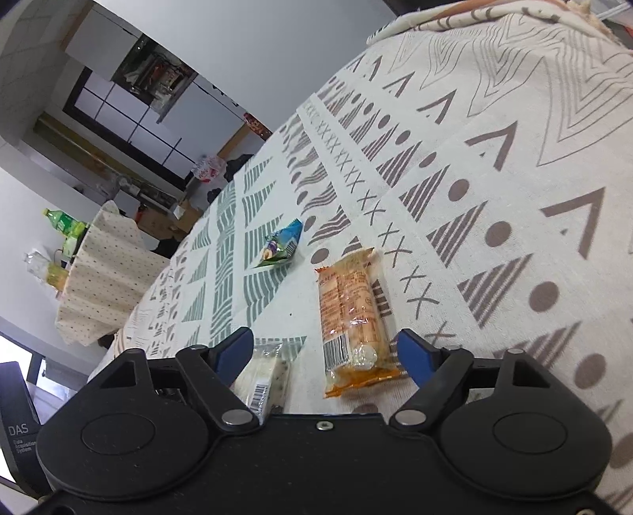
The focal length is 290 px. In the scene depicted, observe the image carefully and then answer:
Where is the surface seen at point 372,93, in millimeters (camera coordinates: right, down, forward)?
(58, -201, 311)

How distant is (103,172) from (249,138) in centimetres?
187.2

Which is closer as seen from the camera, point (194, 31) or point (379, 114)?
point (379, 114)

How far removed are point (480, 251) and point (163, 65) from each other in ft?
10.387

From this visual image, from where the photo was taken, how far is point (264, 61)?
111.3 centimetres

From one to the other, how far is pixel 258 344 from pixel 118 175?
334.4 centimetres

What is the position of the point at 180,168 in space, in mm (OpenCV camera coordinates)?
(-1635, -1054, 2979)

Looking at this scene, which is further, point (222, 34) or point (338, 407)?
point (222, 34)

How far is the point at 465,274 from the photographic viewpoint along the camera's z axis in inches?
6.13

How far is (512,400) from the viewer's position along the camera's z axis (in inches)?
2.14

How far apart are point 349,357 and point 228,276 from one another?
25.6 cm

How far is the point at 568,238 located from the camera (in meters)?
0.115

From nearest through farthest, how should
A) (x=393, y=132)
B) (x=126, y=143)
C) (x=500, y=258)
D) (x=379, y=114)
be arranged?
(x=500, y=258) → (x=393, y=132) → (x=379, y=114) → (x=126, y=143)

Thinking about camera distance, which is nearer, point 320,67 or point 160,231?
point 320,67

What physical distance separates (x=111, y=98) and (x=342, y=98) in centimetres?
323.7

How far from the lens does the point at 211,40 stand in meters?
0.970

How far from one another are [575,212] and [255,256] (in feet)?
1.020

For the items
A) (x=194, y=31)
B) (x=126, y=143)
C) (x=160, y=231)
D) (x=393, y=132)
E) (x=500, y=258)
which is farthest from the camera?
(x=126, y=143)

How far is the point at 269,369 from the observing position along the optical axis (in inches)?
8.27

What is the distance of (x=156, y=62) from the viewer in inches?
79.95

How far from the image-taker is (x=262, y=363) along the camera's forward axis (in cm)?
21.8

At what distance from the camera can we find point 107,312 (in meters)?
0.804

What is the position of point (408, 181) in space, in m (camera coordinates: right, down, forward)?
(0.066, -0.062, 0.219)
